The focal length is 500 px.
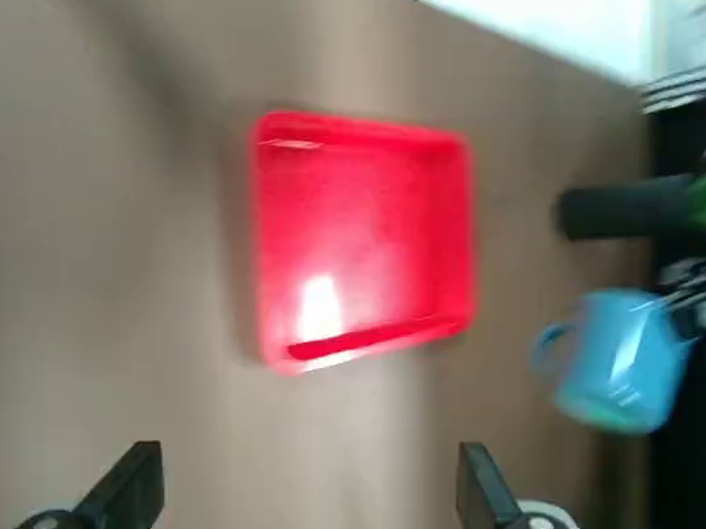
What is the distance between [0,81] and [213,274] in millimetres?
226

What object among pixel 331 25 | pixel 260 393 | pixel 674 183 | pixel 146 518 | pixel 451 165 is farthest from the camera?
pixel 674 183

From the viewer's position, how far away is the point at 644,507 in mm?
1171

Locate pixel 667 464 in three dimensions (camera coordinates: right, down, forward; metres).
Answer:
(0.713, 0.453, 1.122)

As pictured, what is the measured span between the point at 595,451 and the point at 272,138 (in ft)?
3.21

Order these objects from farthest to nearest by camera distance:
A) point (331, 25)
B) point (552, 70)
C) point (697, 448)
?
point (697, 448) > point (552, 70) > point (331, 25)

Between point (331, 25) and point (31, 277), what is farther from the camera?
point (331, 25)

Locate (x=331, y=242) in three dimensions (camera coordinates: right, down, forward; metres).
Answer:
(-0.025, -0.025, 0.584)

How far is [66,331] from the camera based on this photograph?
0.40m

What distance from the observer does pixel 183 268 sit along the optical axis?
18.28 inches

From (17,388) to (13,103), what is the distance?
0.718 ft

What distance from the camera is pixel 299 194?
555mm

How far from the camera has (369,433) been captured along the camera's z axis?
624 millimetres

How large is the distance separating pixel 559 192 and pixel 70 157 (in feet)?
2.69

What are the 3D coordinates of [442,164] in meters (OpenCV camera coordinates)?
(0.118, -0.132, 0.671)

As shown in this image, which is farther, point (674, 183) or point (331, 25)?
point (674, 183)

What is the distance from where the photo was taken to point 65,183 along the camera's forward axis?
399mm

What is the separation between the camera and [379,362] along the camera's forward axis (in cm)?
63.7

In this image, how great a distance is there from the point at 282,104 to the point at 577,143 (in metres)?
0.68

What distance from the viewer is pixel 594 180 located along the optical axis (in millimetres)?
1035

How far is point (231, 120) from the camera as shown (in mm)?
499

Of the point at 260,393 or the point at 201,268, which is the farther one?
the point at 260,393

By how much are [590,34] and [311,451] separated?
3.017 ft
